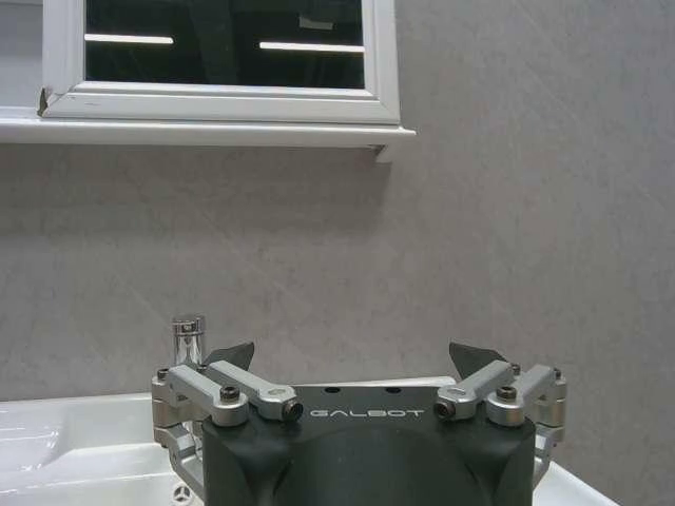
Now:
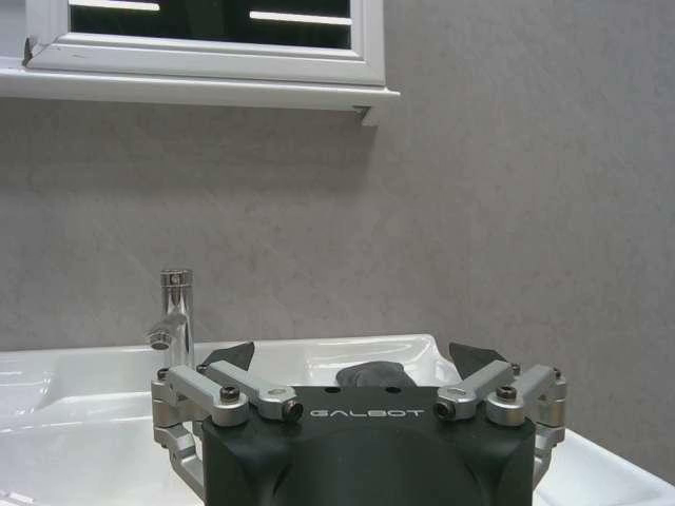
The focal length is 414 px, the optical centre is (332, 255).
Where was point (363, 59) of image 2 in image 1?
[377, 98]
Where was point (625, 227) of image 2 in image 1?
[652, 260]
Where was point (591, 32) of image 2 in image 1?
[606, 62]
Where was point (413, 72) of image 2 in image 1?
[427, 107]
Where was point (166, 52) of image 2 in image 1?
[178, 97]
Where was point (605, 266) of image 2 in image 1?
[632, 301]
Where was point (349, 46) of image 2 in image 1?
[363, 86]
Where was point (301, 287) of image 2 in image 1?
[315, 329]
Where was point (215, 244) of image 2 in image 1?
[228, 286]
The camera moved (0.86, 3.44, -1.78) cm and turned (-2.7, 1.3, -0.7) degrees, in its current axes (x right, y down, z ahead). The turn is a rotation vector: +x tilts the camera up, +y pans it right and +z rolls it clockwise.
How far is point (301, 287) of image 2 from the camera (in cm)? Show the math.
Match in image 1: (315, 329)
Lens distortion: small
With the camera's turn undone = (315, 329) rotated by (2.7, -1.3, 0.7) degrees = (305, 309)
Shift in y = 309 - 287 = 22 px
Pixels from centre = 309 - 255 = 54 px
Depth = (focal length * move down - pixels from centre * move ahead) / shift = (414 * 3.44 - 54 * (-1.78)) / 22 = (1424.16 - (-96.12)) / 22 = 1520.28 / 22 = 69.1 cm
